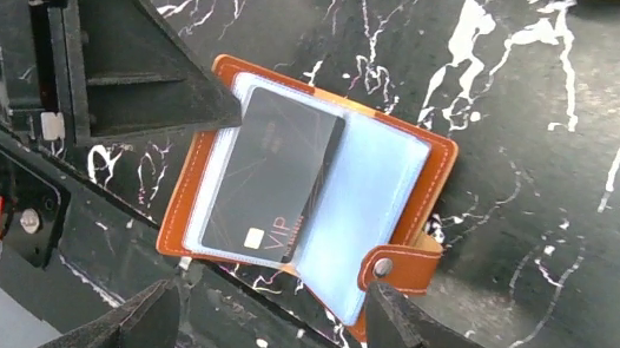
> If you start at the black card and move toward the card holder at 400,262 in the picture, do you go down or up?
Down.
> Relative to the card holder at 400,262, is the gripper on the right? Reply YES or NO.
NO.
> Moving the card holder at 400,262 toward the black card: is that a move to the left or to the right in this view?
Left.
